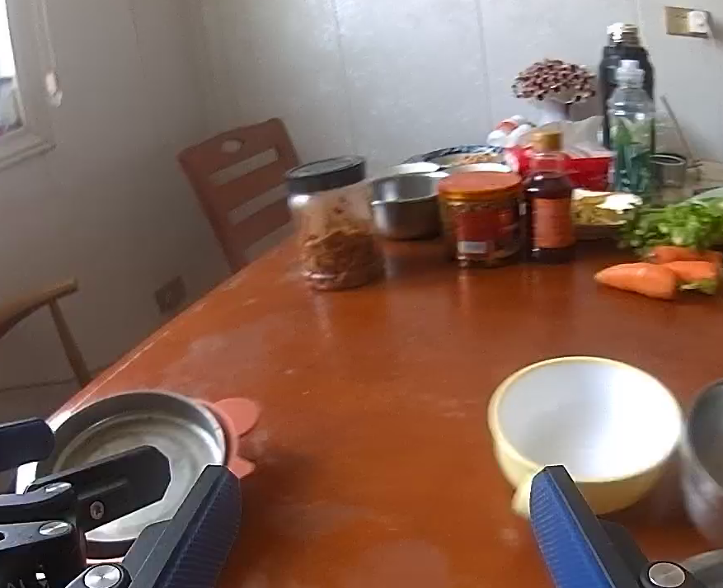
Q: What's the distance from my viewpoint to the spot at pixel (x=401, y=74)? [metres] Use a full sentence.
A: In camera coordinates, the spot at pixel (x=401, y=74) has a depth of 1.28 metres.
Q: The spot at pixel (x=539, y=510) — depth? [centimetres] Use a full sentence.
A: Measured from the camera, the spot at pixel (x=539, y=510) is 10 centimetres away.
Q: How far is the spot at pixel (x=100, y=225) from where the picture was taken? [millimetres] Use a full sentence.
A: The distance between the lens and the spot at pixel (x=100, y=225) is 1185 millimetres.
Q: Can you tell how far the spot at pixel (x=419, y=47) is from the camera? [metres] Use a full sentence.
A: Looking through the camera, the spot at pixel (x=419, y=47) is about 1.23 metres away.
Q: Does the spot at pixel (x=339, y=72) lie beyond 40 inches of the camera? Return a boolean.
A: True
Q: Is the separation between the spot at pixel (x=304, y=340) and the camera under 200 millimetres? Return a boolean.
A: False
